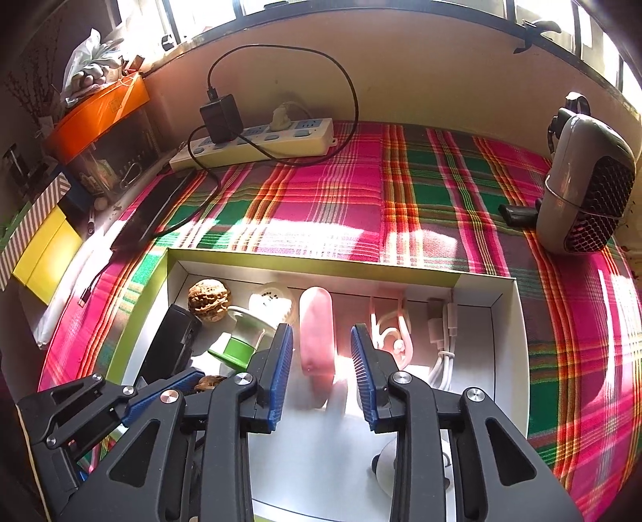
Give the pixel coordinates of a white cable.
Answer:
[443,341]

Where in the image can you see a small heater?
[586, 189]

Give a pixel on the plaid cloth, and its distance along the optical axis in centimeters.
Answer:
[321,193], 23.4 centimeters

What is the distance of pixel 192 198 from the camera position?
0.28 m

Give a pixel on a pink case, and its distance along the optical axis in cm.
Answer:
(317,329), 12.5 cm

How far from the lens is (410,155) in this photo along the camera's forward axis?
0.26 m

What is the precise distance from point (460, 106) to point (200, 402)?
0.44 meters

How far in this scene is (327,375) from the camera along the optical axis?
0.397 ft

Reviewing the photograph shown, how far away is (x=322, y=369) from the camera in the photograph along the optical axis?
119 mm

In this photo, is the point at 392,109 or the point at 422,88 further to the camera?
the point at 392,109

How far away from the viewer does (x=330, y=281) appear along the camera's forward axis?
0.492ft

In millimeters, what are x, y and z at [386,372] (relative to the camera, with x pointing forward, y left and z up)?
(82, -24, -38)

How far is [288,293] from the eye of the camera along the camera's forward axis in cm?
14.6

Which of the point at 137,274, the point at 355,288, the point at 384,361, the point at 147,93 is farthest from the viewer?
the point at 147,93

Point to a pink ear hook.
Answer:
(391, 329)

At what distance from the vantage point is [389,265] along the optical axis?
128mm

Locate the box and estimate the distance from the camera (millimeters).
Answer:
[506, 317], 114 millimeters

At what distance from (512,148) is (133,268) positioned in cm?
55.0

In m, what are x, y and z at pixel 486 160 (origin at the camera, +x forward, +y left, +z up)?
(0.249, -0.223, 0.145)

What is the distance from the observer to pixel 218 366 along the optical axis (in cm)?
14.3

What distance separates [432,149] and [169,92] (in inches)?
19.45

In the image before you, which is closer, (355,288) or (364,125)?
(355,288)
